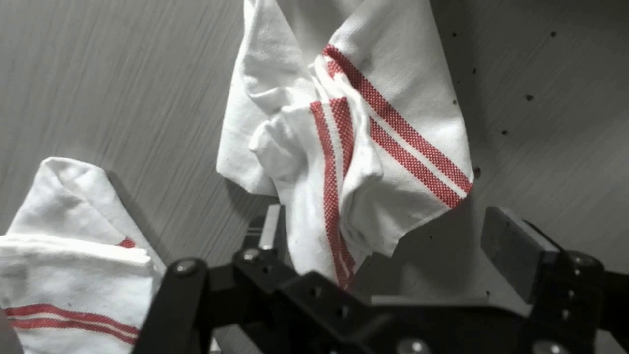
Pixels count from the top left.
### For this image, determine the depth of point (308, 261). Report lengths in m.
approximately 0.204 m

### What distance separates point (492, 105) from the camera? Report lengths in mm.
approximately 257 mm

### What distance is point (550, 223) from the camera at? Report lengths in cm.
approximately 29.2 cm

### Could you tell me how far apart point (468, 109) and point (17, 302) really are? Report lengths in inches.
approximately 15.6 in

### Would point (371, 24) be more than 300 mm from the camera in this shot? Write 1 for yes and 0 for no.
0

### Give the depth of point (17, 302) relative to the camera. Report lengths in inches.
approximately 12.1 in

